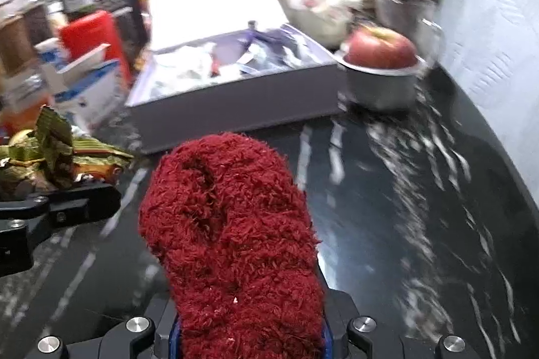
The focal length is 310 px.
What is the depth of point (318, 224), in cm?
21.0
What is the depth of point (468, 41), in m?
0.414
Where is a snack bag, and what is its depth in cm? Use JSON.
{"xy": [48, 157], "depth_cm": 12.5}
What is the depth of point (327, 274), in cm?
17.8
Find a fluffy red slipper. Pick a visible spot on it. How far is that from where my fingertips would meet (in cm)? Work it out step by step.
Where the fingertips would meet: at (253, 268), depth ≈ 12.9 cm
Fluffy red slipper: at (232, 242), depth ≈ 9.2 cm
Ahead = object depth − fingertip depth = 9.2 − 12.9 = -3.7 cm
Right of the fingertips ≈ -0.7 cm
Down from the fingertips ≈ -1.9 cm
Straight-line distance = √(ahead² + right² + down²) = √((-3.7)² + (-0.7)² + (-1.9)²) = 4.2 cm
